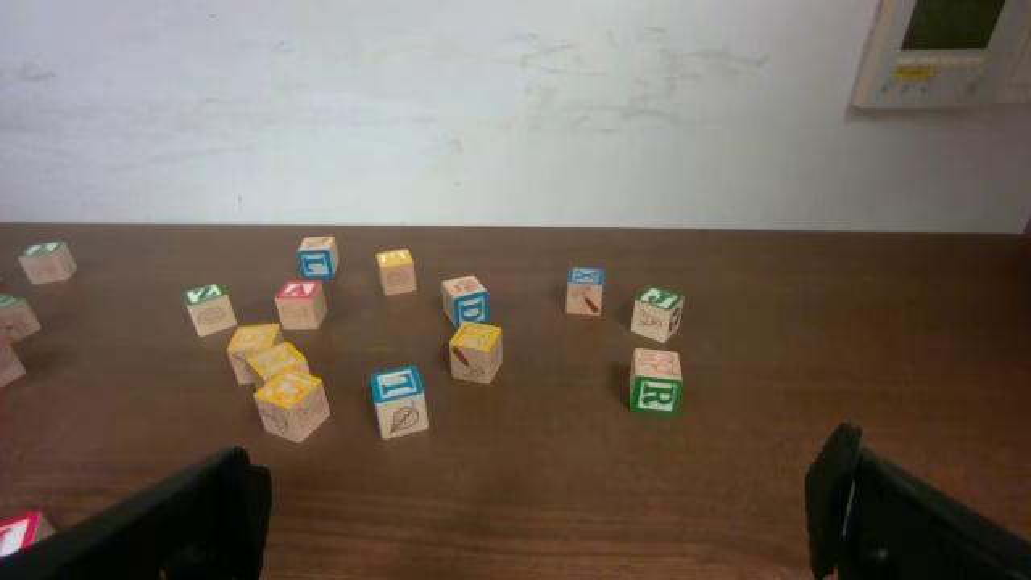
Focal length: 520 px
Would a robot be mistaken if it reported that the cube near 292,403 appears right of the green block near 656,393 in the camera image?
Answer: yes
Turn the picture upside down. Is the green block near 656,393 now to the right or left of the cube near 292,403?
Answer: left
